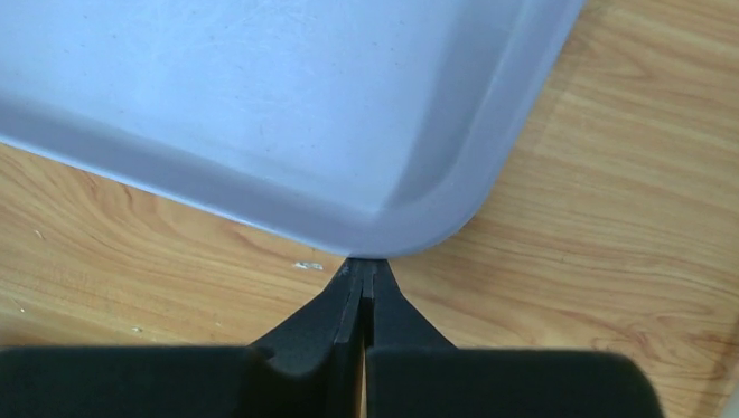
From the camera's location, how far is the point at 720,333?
0.488ft

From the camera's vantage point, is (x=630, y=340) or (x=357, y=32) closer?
(x=357, y=32)

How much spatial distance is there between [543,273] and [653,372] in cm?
5.8

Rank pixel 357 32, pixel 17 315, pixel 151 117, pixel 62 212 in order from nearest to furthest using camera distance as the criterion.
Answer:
pixel 357 32 < pixel 151 117 < pixel 62 212 < pixel 17 315

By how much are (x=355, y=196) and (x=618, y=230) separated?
0.253ft

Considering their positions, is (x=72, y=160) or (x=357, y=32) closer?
(x=357, y=32)

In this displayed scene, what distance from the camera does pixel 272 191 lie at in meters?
0.147

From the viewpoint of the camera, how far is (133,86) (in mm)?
136

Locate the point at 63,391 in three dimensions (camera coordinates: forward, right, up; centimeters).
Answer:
(3.3, -2.0, -1.2)

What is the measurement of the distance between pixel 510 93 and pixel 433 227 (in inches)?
1.75

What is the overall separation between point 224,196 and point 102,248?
57mm

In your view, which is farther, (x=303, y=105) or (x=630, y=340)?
(x=630, y=340)

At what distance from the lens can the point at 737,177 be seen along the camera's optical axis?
123 millimetres

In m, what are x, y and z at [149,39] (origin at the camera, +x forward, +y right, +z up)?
(0.129, -0.058, 0.045)

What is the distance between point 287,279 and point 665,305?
12.2 cm

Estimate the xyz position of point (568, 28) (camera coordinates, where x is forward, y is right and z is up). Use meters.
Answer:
(0.109, 0.046, 0.042)

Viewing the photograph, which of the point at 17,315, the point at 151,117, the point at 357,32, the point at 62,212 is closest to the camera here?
the point at 357,32

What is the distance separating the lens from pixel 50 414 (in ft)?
0.104

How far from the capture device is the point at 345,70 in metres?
0.125

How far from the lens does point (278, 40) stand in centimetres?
12.4

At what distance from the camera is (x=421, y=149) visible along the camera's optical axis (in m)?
0.133

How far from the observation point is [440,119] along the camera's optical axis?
12.8 cm

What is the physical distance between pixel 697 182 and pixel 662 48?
3.9 cm
